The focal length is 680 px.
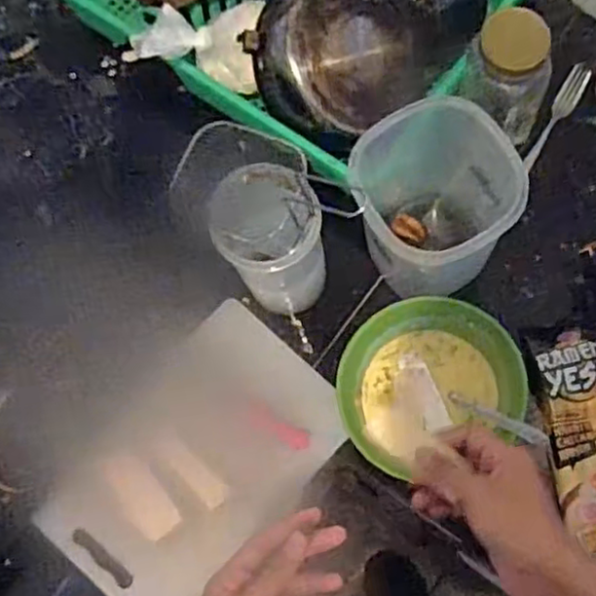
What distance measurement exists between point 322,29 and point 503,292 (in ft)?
1.00

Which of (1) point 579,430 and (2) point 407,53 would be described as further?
(2) point 407,53

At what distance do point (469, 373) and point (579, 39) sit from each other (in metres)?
0.42

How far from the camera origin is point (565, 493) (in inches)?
23.31

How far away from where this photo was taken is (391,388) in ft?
2.15

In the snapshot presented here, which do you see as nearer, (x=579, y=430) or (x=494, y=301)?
(x=579, y=430)

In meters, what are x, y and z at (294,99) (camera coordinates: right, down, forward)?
(0.002, -0.183, 0.679)

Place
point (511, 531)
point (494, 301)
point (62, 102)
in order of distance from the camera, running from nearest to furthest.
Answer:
1. point (511, 531)
2. point (494, 301)
3. point (62, 102)

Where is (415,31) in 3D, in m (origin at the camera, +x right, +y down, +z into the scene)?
(0.122, -0.260, 0.706)

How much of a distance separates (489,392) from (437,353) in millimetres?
63

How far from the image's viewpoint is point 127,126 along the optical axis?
827 mm

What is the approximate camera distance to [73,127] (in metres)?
0.83

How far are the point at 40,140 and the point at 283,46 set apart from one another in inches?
12.79

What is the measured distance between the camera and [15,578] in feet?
2.23

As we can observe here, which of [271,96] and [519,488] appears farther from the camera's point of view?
[271,96]

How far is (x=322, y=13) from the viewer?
26.04 inches

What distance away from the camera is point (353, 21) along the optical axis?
674 mm

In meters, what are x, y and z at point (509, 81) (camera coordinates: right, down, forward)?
(0.201, -0.200, 0.645)

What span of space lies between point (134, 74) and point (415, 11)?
0.33 meters

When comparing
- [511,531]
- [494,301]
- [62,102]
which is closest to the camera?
[511,531]

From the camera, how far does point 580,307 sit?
701 mm

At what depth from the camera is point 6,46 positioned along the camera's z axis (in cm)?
88.5

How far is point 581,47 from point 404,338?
0.41m
